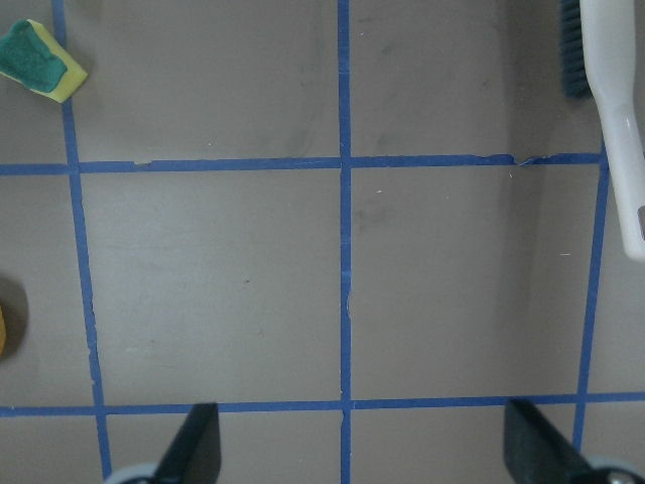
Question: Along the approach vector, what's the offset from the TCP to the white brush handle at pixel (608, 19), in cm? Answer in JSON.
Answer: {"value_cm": 21.1}

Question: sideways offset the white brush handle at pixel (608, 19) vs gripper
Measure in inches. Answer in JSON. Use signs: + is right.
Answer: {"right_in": 8.0}

